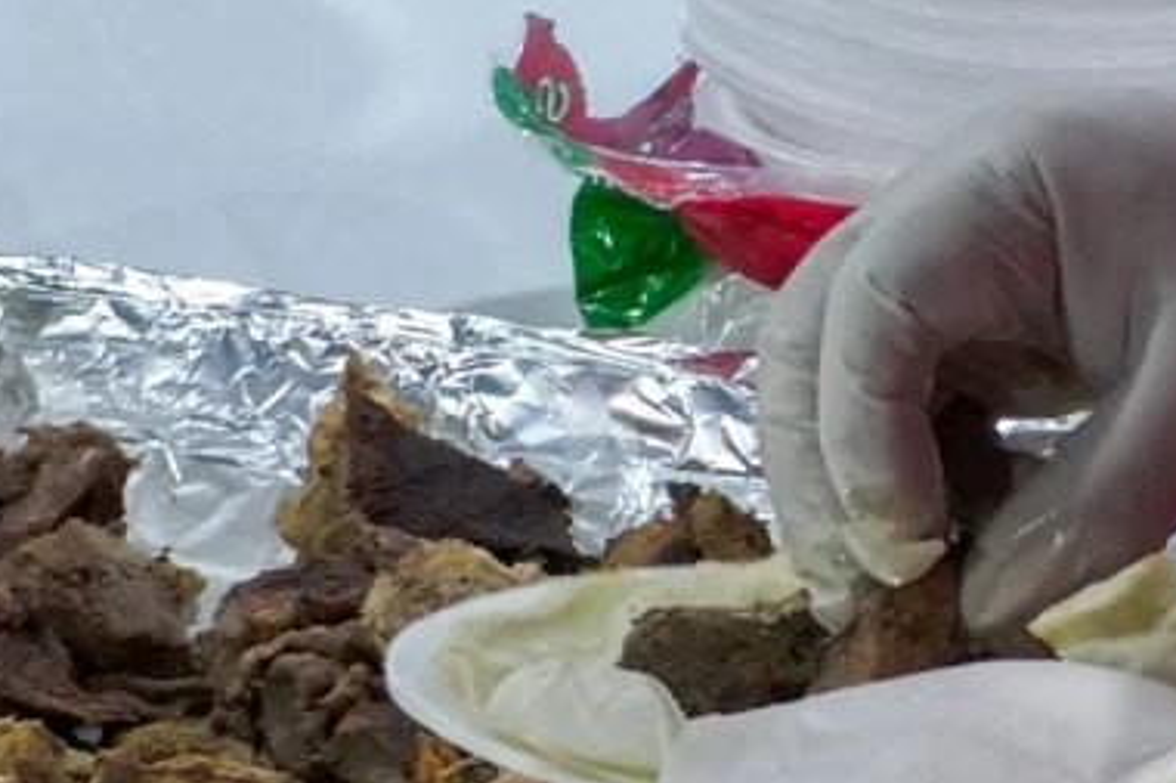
The piece of roasted meat at (416, 487) — depth?
35.9 in

Need depth of point (1165, 292) from the camera.
25.6 in

Tell me if point (1004, 592) is farther away than point (394, 57).
no

Now find how far the piece of roasted meat at (416, 487) is from point (1004, 592).
11.4 in

Where along the depth axis is point (490, 357), counting from the camera?
39.5 in

Not the pixel distance, the real one: how far is point (490, 357) from point (1165, 292)?
15.2 in

